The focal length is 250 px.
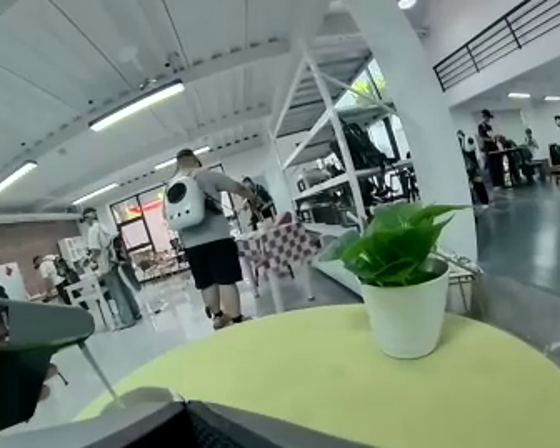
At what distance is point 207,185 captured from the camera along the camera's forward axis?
178.0 cm

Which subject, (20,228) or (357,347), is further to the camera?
(20,228)

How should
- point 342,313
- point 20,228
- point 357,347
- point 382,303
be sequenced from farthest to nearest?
point 20,228 > point 342,313 > point 357,347 > point 382,303

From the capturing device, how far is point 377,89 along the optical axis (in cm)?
570.2

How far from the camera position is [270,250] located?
1963 mm

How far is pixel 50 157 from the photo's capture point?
2704 millimetres

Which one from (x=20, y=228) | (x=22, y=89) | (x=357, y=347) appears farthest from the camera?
(x=20, y=228)

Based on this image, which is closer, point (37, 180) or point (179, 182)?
point (179, 182)

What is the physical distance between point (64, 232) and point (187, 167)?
3.725 m

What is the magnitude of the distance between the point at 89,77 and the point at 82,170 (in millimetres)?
2305

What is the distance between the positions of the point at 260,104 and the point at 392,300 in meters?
4.606

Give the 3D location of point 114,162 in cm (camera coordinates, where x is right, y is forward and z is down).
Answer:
(-275.7, 377.1, -121.6)

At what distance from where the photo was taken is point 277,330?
1.386 ft

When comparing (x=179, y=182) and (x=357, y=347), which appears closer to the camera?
(x=357, y=347)

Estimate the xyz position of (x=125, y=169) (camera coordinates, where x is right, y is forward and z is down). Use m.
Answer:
(-2.545, 3.819, -1.068)

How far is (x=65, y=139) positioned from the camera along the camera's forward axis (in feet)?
7.840

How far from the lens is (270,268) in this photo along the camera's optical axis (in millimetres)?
1934

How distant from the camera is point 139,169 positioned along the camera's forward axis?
3919 millimetres

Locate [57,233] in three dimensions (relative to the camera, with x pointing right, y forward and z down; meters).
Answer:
(-4.006, 3.455, -0.006)

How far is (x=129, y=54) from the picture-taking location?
1705 mm

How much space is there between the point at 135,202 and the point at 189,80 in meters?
2.275

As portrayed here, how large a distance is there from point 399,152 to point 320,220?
370.5 cm

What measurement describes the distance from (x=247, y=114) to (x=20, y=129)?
3437mm
